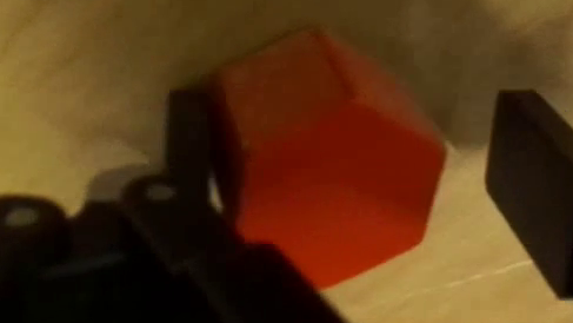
<question>What is the distance between the camera and the red block? Tell me briefly.</question>
<answer>It's roughly 5.4 inches from the lens.</answer>
<question>Planning a pinch grasp: is the red block narrower than the 2.4 inches finger gap? (Y/N)</question>
<answer>Y</answer>
